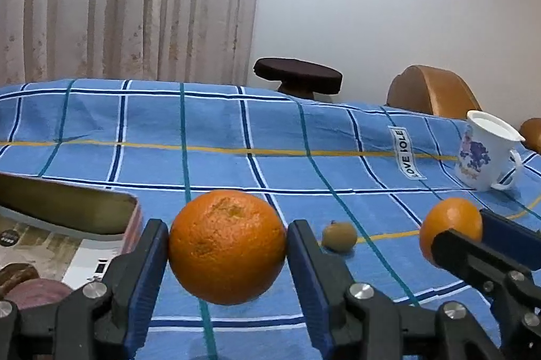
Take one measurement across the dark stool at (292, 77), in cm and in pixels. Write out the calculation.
Actual size ≈ 60.2 cm
Edge pixels: (253, 68), (340, 88)
Size in the image = √((340 − 253)² + (88 − 68)²) = 89 px
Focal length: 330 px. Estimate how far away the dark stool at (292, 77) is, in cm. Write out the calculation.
Distance = focal length × actual size ÷ size in the image = 330 × 60.2 ÷ 89 = 223.2 cm
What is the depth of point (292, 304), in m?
0.197
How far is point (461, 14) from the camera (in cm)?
188.3
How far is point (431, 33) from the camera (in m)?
2.051
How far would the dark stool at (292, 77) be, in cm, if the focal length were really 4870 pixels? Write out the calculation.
Distance = focal length × actual size ÷ size in the image = 4870 × 60.2 ÷ 89 = 3294.1 cm
